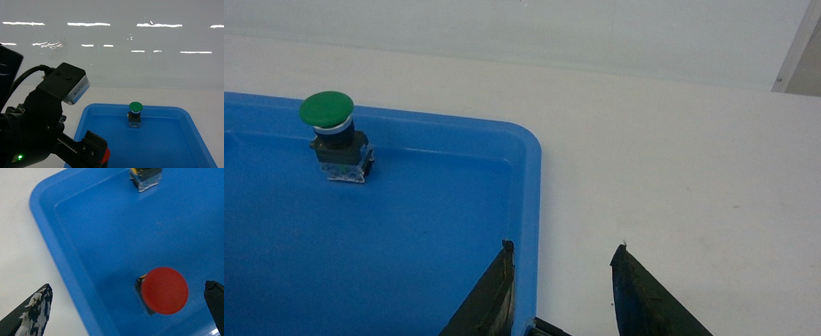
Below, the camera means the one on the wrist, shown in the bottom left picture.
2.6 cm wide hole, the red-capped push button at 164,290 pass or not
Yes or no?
no
